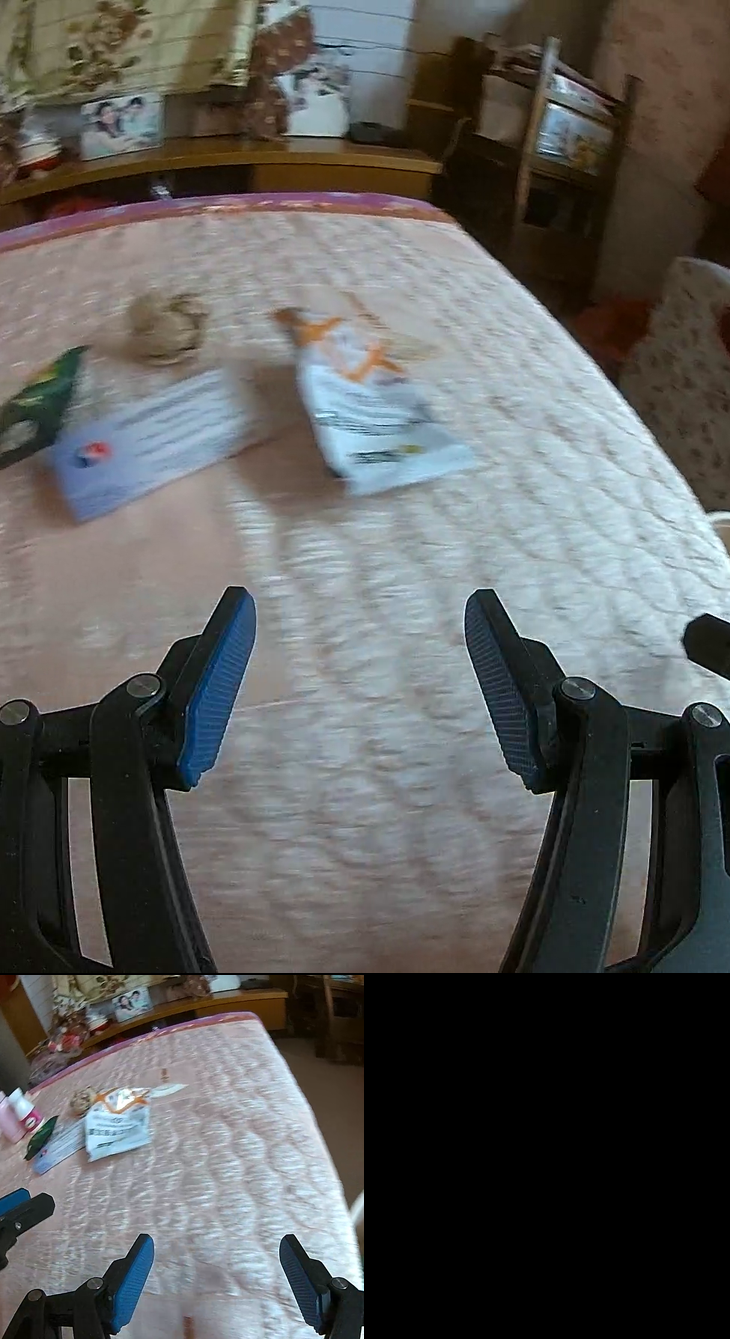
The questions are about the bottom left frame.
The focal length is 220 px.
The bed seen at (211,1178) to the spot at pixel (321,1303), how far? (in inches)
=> 6.0 inches
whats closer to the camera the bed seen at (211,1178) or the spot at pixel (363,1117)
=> the bed seen at (211,1178)
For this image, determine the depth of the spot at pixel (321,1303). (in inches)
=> 2.0 inches
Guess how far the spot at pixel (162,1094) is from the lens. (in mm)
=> 324 millimeters
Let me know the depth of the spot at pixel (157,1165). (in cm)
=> 23.1 centimeters
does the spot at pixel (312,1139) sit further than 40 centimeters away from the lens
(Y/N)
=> N
